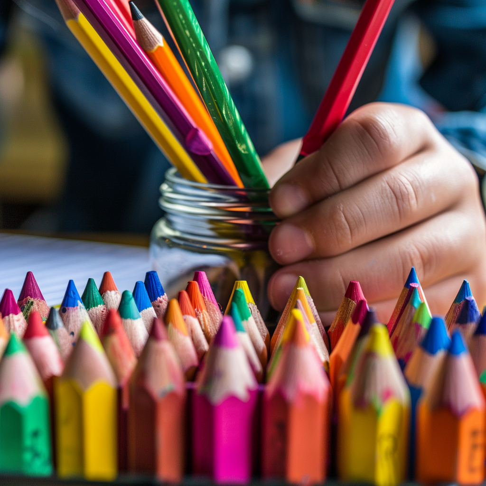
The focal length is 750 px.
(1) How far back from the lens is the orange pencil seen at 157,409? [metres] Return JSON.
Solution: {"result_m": 0.094}
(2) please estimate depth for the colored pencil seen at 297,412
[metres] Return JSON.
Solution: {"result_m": 0.093}
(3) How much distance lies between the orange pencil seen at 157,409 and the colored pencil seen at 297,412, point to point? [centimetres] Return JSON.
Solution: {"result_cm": 1.8}
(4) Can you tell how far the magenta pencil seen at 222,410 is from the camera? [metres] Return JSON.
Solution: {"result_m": 0.094}
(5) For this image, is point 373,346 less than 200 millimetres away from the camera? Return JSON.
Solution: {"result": true}
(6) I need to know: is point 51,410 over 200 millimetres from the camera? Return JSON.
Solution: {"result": false}
